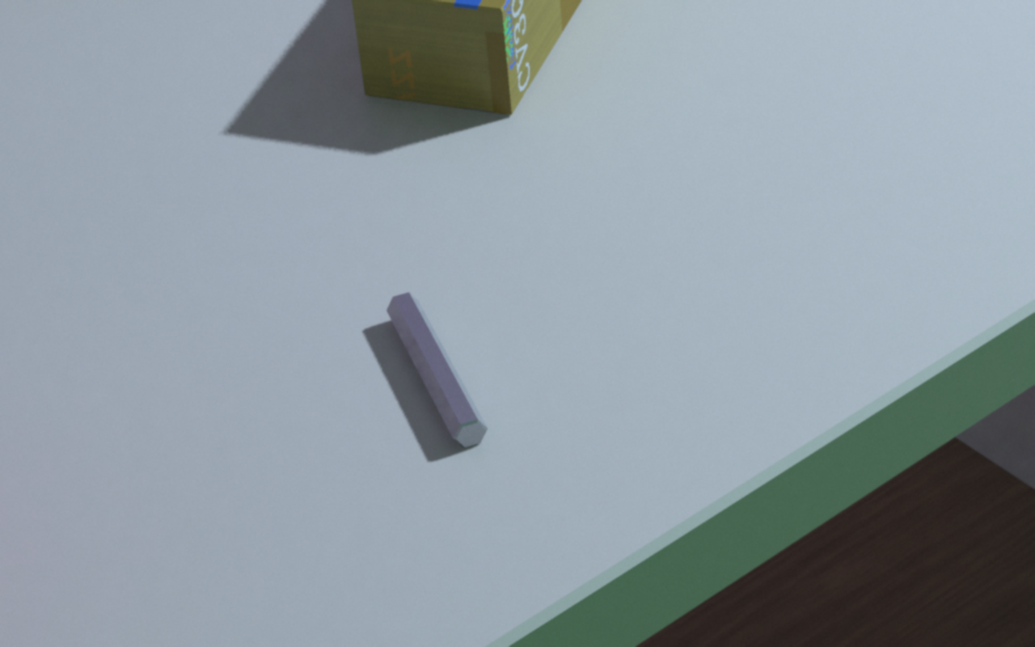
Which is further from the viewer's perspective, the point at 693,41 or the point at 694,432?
the point at 693,41

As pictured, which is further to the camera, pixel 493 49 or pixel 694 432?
pixel 493 49

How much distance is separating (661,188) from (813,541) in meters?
0.922

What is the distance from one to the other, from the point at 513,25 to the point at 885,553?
91.9 cm

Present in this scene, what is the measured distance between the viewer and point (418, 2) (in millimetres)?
674

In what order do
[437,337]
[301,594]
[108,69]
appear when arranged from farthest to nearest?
[108,69] > [437,337] > [301,594]

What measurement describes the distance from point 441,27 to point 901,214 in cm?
14.4

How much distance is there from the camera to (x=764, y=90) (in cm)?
68.9

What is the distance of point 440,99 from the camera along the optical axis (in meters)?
0.693

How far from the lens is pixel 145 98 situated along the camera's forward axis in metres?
0.712

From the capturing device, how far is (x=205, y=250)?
648mm

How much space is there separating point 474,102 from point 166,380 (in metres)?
0.140

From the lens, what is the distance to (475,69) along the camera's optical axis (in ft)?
2.237

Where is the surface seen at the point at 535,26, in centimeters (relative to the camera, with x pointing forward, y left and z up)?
(69.6, -0.5, 8.9)

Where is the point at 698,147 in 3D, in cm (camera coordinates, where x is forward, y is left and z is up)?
(66.9, -5.2, 5.0)

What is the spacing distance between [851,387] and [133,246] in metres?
0.207

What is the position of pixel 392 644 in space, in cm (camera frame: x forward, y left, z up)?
(52.6, 2.8, -7.2)

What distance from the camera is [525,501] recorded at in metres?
0.559

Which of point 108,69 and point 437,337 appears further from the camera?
point 108,69

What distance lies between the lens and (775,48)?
70.7 cm

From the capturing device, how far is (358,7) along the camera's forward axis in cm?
68.2

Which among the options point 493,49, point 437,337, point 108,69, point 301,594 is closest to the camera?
point 301,594

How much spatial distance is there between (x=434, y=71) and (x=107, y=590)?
8.24 inches
